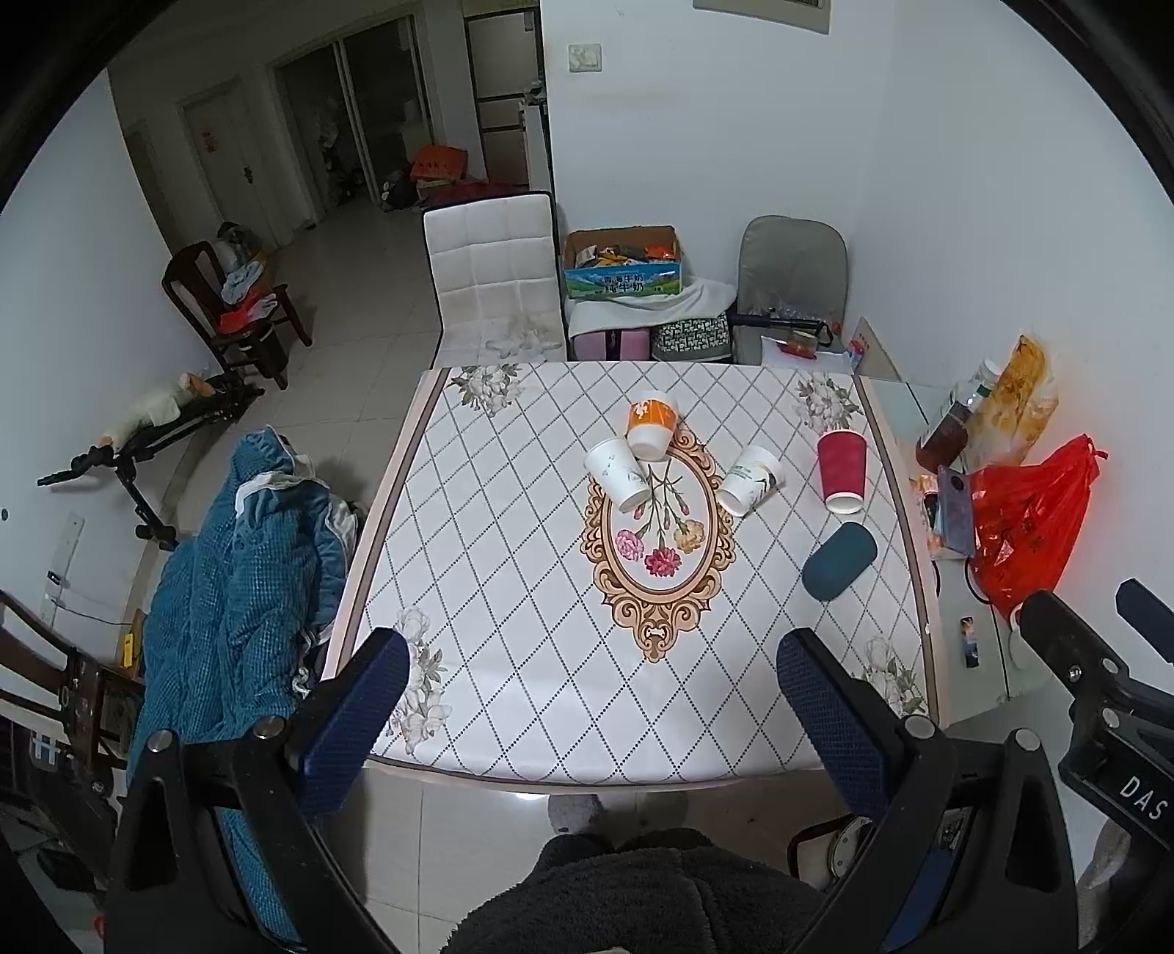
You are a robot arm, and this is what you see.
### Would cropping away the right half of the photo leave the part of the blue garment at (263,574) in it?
yes

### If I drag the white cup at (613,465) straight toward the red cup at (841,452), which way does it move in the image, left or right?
right

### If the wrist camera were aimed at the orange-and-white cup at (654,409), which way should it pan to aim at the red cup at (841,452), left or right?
right

